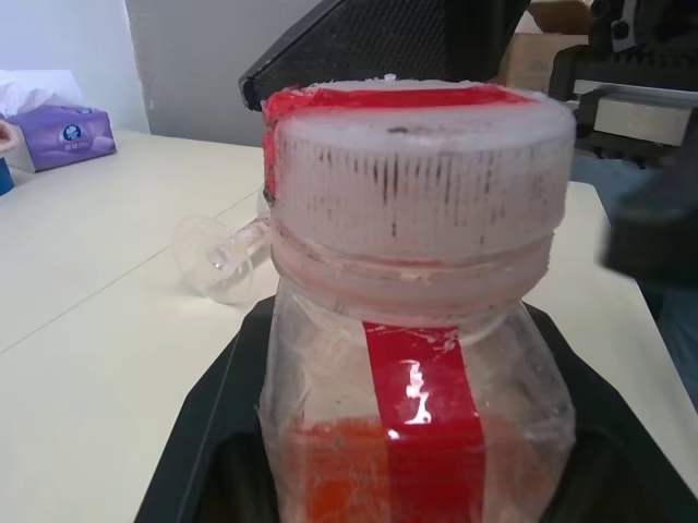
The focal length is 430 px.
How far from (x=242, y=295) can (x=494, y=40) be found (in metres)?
0.263

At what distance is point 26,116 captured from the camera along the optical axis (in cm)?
54.4

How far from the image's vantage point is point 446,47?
84 millimetres

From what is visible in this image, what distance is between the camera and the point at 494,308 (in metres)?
0.061

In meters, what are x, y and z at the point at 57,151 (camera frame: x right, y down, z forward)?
(-0.387, -0.149, 0.560)

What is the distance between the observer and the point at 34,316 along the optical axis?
0.960ft

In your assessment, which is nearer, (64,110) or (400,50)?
(400,50)

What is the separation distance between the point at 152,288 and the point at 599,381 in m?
0.318

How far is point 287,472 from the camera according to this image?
0.195 ft

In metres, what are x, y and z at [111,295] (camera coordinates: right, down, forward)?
(-0.176, 0.023, 0.315)

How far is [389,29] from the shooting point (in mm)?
80

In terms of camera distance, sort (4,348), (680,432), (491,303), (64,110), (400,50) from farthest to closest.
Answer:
(64,110) → (4,348) → (680,432) → (400,50) → (491,303)

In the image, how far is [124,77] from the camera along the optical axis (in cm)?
76.7

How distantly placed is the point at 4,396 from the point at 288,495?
0.821ft

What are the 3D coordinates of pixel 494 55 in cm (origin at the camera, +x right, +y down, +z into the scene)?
(3.0, -4.3, 8.7)

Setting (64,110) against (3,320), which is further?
(64,110)

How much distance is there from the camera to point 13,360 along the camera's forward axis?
256mm

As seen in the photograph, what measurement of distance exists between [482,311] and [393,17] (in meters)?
0.057

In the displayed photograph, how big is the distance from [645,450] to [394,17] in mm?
82

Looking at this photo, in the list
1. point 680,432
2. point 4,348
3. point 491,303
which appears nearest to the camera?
point 491,303

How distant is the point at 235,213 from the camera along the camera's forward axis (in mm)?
447

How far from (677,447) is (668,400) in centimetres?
3.3

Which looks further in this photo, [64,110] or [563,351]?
[64,110]
